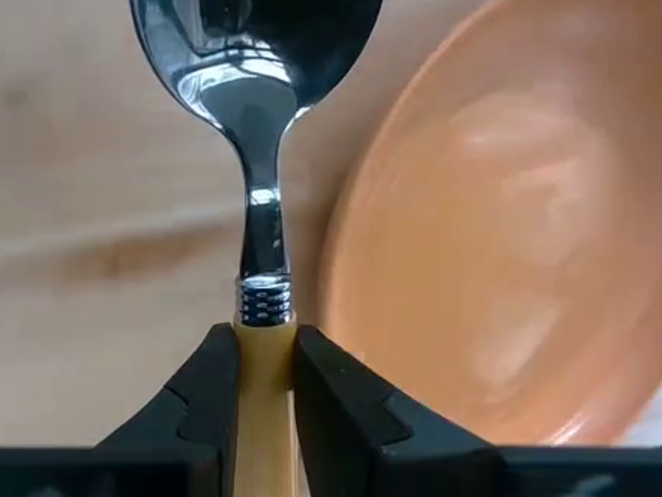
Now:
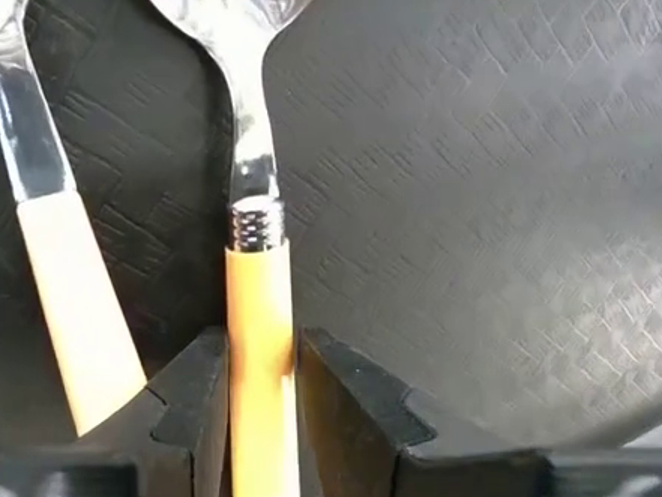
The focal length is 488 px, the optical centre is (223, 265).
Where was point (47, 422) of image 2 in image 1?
out of view
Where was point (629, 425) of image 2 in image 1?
out of view
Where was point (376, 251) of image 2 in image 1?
out of view
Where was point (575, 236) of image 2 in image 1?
out of view
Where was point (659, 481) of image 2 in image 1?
on the gripper
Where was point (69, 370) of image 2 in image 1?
out of view
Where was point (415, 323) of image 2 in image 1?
out of view
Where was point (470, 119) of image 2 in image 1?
out of view
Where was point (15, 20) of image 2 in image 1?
out of view
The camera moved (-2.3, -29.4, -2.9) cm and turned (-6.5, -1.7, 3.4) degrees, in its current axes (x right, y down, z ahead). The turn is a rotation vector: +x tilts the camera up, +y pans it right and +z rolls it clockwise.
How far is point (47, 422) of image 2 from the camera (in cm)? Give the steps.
Match in image 1: out of view, so can't triangulate
Estimated depth: about 10.4 cm
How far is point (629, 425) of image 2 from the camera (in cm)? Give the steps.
Match in image 1: out of view, so can't triangulate
Estimated depth: about 20.2 cm
